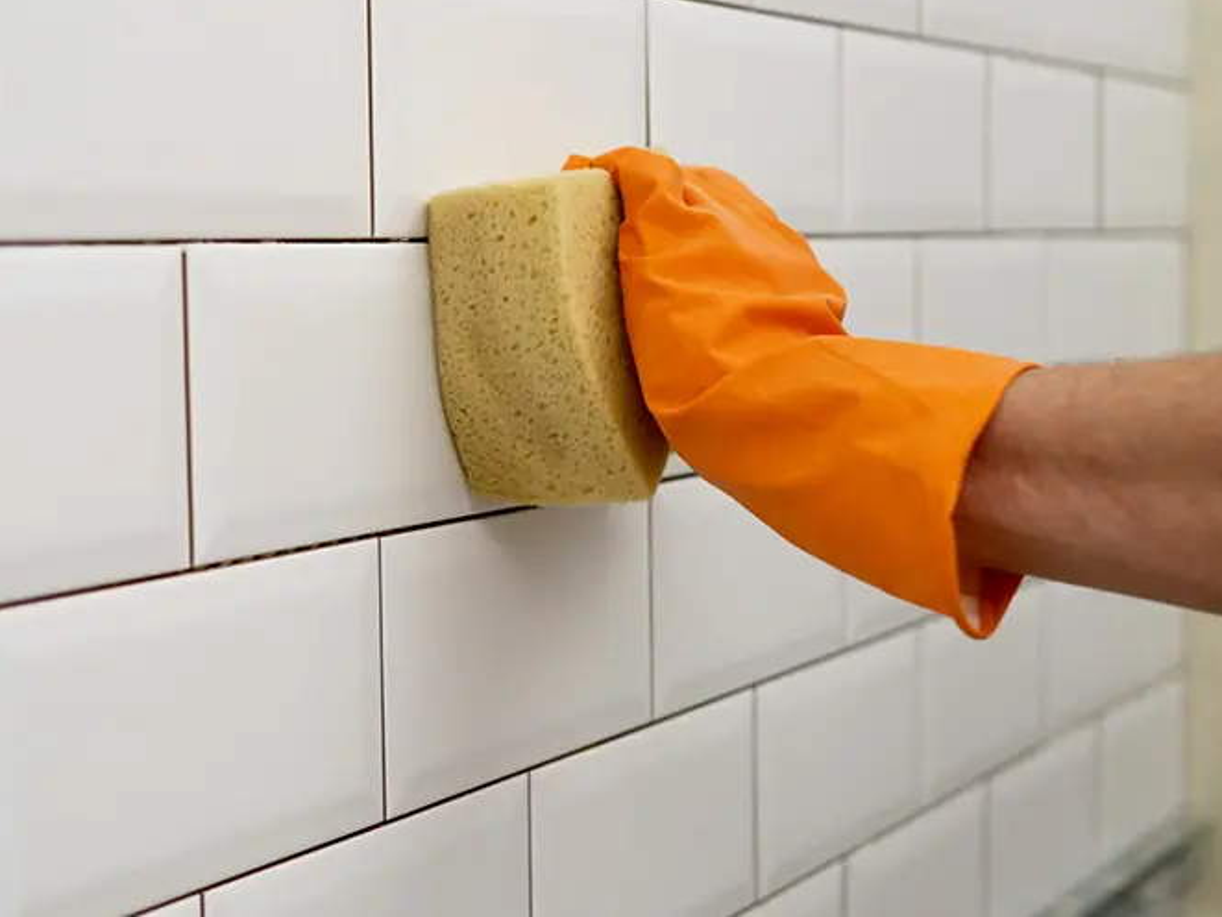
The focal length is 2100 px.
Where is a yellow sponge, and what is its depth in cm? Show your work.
Position in the image: (537, 344)
Opposite edges: (505, 183), (572, 503)
Size in pixels = √((572 - 505)² + (503 - 183)²) = 327 px
Physical size ≈ 10.6 cm
Distance from the camera = focal length × physical size / size in pixels = 2100 × 10.6 / 327 = 68.1 cm
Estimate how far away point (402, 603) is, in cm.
71.8
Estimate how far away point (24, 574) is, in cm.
61.1
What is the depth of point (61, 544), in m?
0.619
